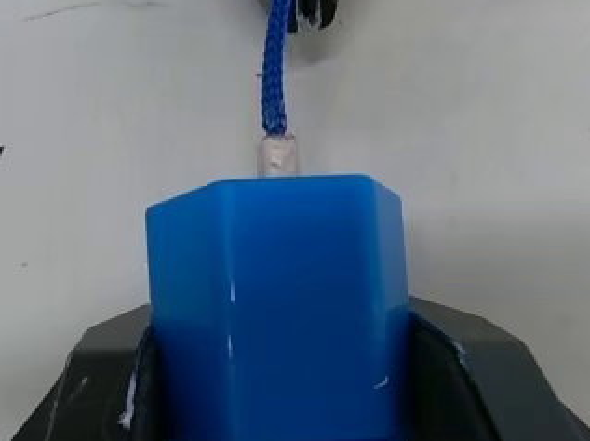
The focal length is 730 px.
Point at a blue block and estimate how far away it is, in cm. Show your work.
Location: (278, 317)
Edge pixels: (155, 327), (406, 312)
Span in the image = √((406 − 155)² + (327 − 312)²) = 251 px
Actual span ≈ 3.0 cm
Distance from the camera = focal length × actual span ÷ span in the image = 730 × 3.0 ÷ 251 = 8.7 cm
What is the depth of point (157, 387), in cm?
8.5
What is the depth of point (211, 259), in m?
0.082
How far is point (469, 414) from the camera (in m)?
0.069
